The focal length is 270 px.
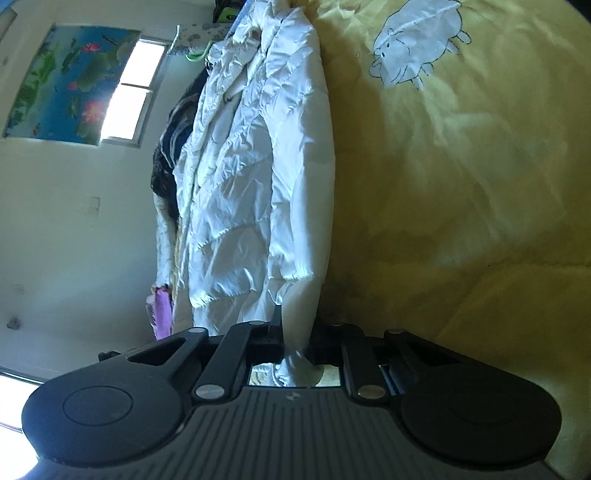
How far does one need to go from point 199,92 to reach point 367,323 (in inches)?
43.99

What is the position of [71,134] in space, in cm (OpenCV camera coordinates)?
(-185.8, -95.2, 164.2)

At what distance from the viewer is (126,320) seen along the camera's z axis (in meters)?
2.143

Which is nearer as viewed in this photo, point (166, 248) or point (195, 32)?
point (166, 248)

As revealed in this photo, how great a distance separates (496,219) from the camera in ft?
0.246

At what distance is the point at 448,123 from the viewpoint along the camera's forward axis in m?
0.090

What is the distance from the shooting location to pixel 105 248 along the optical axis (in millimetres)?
1981

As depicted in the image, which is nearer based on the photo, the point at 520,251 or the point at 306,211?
the point at 520,251

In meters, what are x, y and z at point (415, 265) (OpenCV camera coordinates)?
(0.052, 0.008, 0.106)

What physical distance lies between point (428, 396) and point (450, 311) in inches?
1.99

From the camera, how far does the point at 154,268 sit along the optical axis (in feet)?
7.265

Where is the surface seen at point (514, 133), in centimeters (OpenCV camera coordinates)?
(7.7, -3.9, 6.5)

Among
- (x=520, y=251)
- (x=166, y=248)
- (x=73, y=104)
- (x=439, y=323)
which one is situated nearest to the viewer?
(x=520, y=251)

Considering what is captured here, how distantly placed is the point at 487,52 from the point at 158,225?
151.3 cm

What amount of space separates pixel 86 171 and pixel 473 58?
2.546 meters

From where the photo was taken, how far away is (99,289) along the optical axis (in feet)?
6.538

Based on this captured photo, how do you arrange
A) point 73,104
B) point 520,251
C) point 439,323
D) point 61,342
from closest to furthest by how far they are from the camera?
point 520,251, point 439,323, point 73,104, point 61,342

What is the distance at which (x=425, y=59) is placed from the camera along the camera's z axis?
9.6cm

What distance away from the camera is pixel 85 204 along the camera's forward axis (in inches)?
72.50

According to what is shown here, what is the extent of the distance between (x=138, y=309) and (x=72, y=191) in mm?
1212

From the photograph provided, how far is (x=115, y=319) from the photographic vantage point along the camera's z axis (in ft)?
6.856

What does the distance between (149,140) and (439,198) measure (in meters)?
2.462

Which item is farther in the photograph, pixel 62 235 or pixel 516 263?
pixel 62 235
